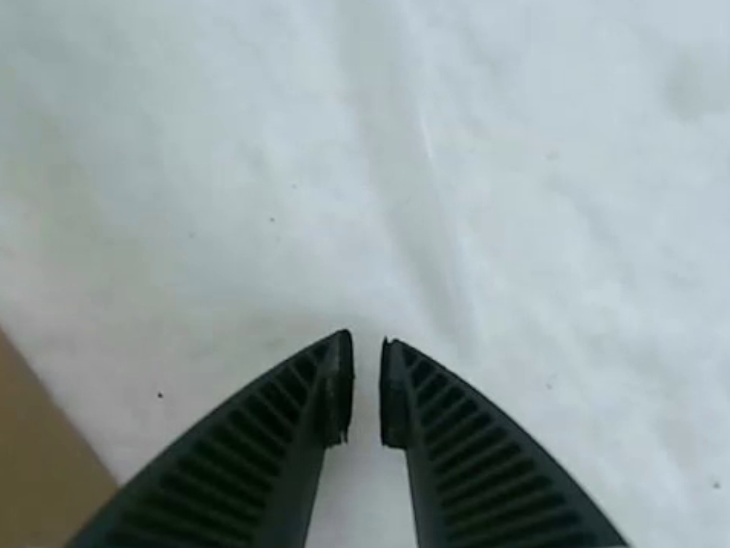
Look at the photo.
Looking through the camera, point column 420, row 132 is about 0.128 metres away.
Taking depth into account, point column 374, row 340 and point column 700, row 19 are 0.081 metres apart.
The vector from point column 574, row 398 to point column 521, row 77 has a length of 0.061 metres.
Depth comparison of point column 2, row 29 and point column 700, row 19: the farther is point column 2, row 29.
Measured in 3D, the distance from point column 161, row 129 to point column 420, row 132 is 0.050 metres.
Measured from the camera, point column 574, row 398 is 0.134 metres away.
